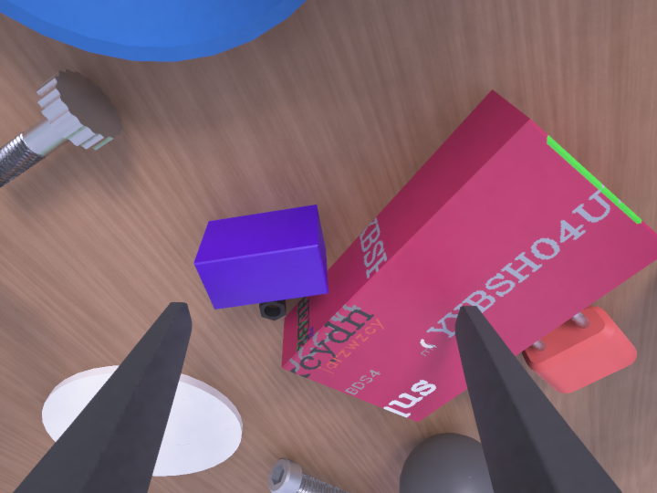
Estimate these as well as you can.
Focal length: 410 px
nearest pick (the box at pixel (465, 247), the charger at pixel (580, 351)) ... the box
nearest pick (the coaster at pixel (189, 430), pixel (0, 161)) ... pixel (0, 161)
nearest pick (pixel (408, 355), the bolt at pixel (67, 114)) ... the bolt at pixel (67, 114)
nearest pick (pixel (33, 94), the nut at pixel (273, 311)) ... pixel (33, 94)
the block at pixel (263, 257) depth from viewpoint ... 4.7 inches
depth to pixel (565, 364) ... 6.5 inches
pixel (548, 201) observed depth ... 4.3 inches
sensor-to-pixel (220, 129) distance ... 4.7 inches
